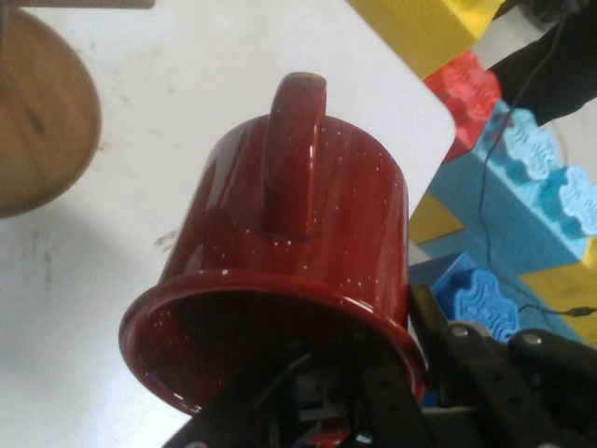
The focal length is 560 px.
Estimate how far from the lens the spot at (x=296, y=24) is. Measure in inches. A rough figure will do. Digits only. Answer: 20
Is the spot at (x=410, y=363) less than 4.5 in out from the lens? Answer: Nope.
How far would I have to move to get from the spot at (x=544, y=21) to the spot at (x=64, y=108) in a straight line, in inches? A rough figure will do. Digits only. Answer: 68
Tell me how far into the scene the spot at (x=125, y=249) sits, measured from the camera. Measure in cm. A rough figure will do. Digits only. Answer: 38
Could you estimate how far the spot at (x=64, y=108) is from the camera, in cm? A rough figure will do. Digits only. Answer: 35
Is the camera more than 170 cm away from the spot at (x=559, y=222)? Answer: Nope.
